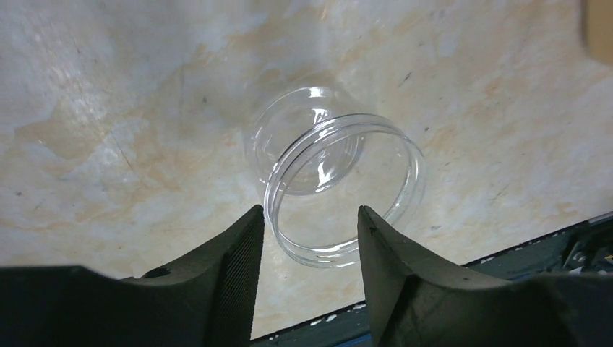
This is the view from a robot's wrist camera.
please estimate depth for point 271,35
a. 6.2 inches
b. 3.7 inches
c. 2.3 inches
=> a
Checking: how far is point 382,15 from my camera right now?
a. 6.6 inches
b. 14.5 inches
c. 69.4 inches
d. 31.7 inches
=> a
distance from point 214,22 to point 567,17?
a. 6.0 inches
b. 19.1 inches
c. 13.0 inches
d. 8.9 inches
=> d
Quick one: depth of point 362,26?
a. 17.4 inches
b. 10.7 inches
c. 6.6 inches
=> c
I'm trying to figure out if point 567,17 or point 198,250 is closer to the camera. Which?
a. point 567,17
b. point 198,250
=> b
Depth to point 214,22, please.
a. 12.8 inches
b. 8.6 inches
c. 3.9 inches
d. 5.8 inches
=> d
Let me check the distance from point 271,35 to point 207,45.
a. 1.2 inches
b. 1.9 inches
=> a
